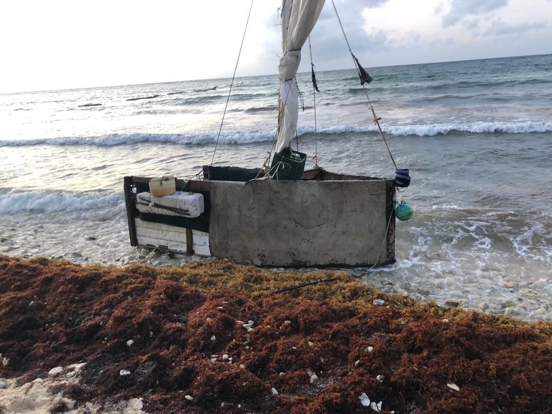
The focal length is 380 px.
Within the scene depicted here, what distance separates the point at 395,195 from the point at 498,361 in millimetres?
2928

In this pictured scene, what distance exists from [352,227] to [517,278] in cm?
276

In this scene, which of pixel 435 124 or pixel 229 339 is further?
pixel 435 124

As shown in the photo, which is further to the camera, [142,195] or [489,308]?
[142,195]

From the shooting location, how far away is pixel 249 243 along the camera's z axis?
6527 millimetres

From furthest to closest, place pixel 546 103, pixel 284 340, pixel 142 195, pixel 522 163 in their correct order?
pixel 546 103
pixel 522 163
pixel 142 195
pixel 284 340

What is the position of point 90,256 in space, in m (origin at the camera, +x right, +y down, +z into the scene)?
(-3.67, 0.99, 7.51)

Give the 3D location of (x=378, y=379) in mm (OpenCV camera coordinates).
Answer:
(928, 1565, 3441)

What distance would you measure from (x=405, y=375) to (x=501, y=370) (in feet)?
2.83

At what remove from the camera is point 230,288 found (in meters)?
5.61

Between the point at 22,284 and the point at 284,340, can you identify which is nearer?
the point at 284,340

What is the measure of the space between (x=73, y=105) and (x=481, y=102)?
5369 centimetres

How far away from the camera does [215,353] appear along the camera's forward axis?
397 cm

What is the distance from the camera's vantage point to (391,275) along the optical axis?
6246 mm

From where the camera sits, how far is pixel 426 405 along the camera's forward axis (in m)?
3.18

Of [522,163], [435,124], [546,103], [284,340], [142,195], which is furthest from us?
[546,103]

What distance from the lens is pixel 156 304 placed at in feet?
15.8

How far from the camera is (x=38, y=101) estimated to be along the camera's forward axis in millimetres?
76000

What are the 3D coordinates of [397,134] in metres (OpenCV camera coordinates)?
(6.12, -3.65, 19.06)

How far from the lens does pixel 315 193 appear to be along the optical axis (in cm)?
605

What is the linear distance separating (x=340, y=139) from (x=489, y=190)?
31.4 feet

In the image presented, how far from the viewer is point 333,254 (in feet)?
20.4

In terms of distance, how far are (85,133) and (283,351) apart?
88.6 ft
